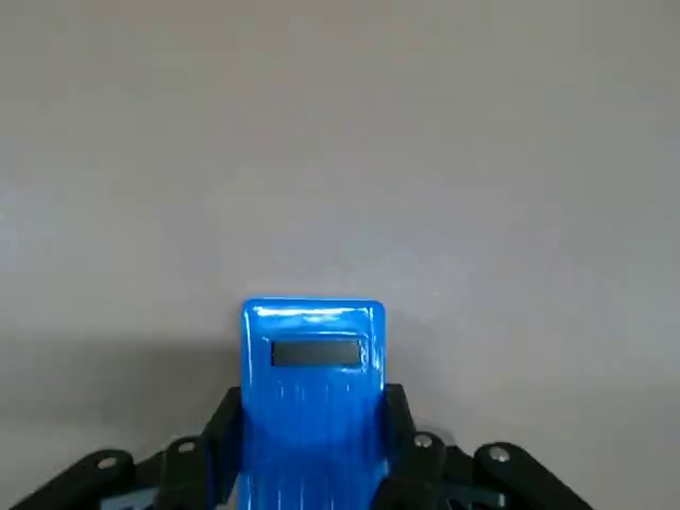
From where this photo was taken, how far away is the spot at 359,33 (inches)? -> Approx. 7.9 in.
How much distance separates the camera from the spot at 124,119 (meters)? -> Approx. 0.185 m.
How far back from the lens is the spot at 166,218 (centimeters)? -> Approx. 18.0 cm.
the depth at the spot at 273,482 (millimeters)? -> Approx. 135 mm.
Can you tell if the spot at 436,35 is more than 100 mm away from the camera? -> Yes.
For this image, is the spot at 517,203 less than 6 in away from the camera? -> No.
